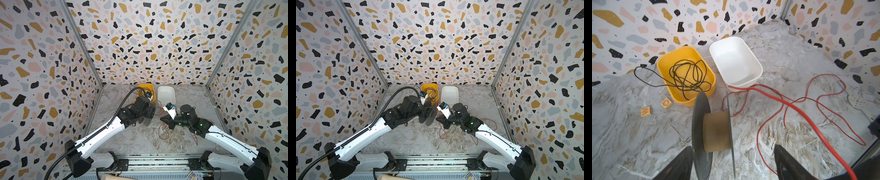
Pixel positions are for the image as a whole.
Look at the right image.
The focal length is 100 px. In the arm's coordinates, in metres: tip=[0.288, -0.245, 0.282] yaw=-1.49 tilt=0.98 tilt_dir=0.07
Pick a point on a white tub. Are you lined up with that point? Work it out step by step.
White tub: pixel (760, 70)
Spot straight below the gripper: (731, 155)
Offset right in the image ~ 0.112 m
Offset up in the image ~ 0.273 m
Image right, in the arm's axes = (cos(yaw), sin(yaw)) = (cos(-1.49), sin(-1.49)) = (0.081, -0.997)
Image up, in the arm's axes = (-sin(yaw), cos(yaw)) = (0.997, 0.081)
Move = offset right * image right + offset up * image up = 0.112 * (0.081, -0.997) + 0.273 * (0.997, 0.081) = (0.281, -0.090) m
New position = tip + move = (0.288, -0.245) + (0.281, -0.090) = (0.569, -0.335) m
Distance to move = sqrt(0.281**2 + (-0.090)**2) = 0.295 m
Lined up (within 0.02 m)? 0.295 >= 0.02, so no
